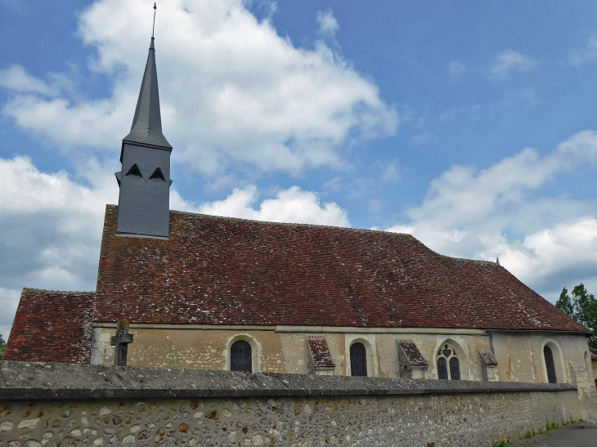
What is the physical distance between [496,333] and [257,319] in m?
8.81

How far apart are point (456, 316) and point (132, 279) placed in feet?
36.0

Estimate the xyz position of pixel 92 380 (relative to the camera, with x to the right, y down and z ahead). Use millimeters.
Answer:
(-1718, 1306, 3955)

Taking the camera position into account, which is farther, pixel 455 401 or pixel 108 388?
pixel 455 401

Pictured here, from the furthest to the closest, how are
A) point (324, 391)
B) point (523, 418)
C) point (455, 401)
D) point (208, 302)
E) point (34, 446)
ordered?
1. point (208, 302)
2. point (523, 418)
3. point (455, 401)
4. point (324, 391)
5. point (34, 446)

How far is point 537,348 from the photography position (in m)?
17.3

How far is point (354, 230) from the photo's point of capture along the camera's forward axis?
20.5 m

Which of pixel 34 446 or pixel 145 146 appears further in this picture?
pixel 145 146

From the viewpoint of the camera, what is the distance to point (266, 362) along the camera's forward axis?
14.2m

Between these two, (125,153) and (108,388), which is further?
(125,153)

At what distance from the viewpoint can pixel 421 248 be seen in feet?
67.3

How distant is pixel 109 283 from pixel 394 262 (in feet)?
34.5

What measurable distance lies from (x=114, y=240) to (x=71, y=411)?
12.9 m

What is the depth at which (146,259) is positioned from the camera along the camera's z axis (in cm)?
1535

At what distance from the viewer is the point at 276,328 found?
14.3m

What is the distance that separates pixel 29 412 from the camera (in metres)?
3.62

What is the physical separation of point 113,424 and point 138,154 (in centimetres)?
1532

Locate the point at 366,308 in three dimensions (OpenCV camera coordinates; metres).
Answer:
(2.26, 2.82, 15.76)

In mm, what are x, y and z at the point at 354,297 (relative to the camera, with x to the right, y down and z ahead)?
(1898, 2522, 16109)

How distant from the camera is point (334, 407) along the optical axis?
19.4 feet

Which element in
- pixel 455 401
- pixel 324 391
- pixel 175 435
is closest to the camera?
pixel 175 435

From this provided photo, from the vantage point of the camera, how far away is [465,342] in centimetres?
1652

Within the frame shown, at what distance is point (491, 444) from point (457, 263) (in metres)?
12.0
